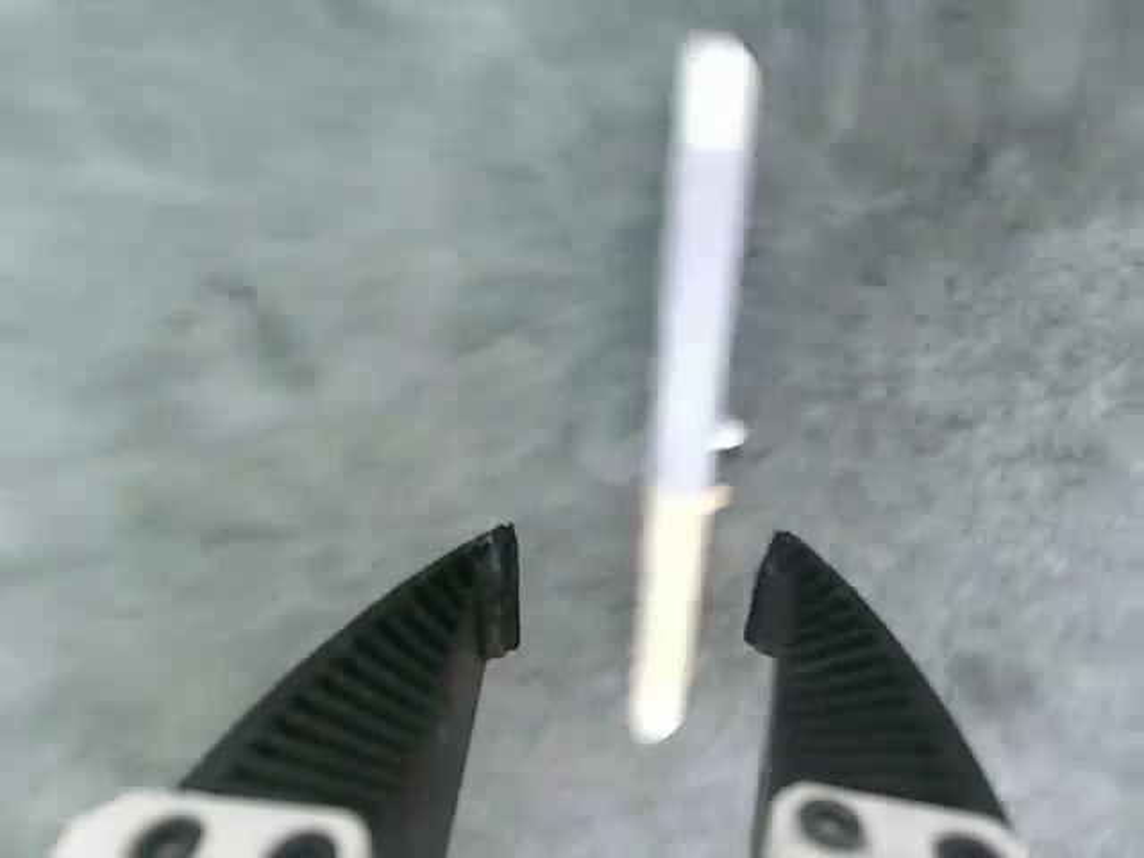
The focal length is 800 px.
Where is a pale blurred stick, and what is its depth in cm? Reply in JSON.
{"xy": [698, 320], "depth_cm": 13.5}
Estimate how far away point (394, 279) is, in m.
0.144
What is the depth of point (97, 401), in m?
0.156
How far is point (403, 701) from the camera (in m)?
0.095
